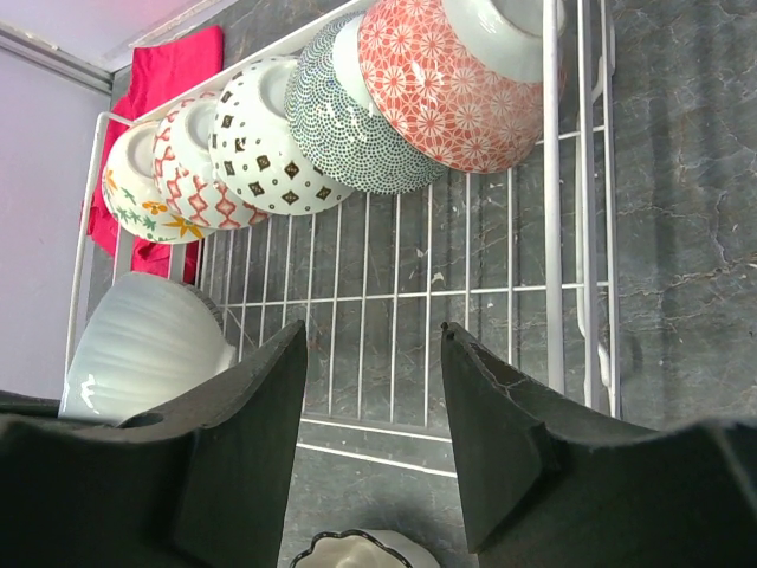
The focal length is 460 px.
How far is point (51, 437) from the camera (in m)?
0.037
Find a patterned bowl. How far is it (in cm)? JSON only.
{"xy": [340, 129], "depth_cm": 24.8}
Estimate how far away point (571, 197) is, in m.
0.293
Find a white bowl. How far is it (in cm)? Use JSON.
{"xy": [150, 343], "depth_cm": 22.7}
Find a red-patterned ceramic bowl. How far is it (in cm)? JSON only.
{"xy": [451, 68], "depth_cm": 20.1}
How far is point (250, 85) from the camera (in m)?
0.288
